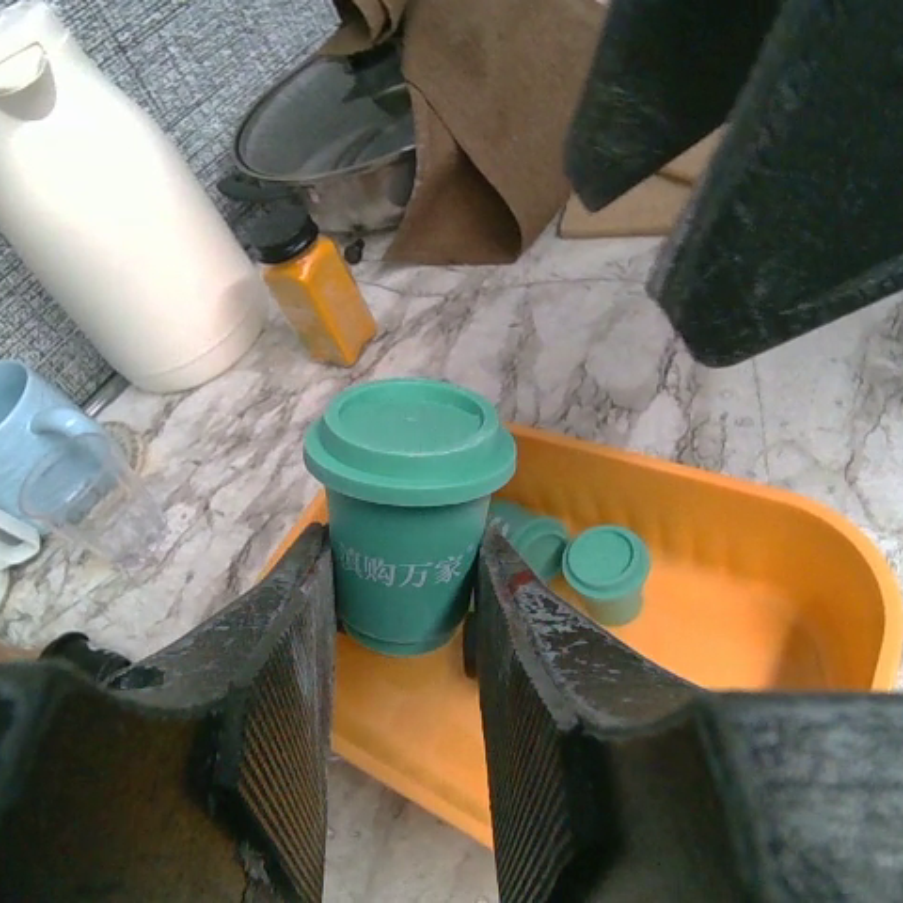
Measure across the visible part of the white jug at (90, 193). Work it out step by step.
Actual size ≈ 12.5 cm
Edges: (16, 253), (164, 134)
Size in the image = sqrt((164 - 16)^2 + (253 - 134)^2) = 190 px
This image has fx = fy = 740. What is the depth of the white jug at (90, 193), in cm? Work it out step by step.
Distance = focal length * actual size / size in the image = 740 * 12.5 / 190 = 48.7 cm
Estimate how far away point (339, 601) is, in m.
0.12
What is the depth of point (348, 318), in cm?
50.0
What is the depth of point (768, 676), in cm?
30.1
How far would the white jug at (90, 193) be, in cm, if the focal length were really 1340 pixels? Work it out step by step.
Distance = focal length * actual size / size in the image = 1340 * 12.5 / 190 = 88.2 cm
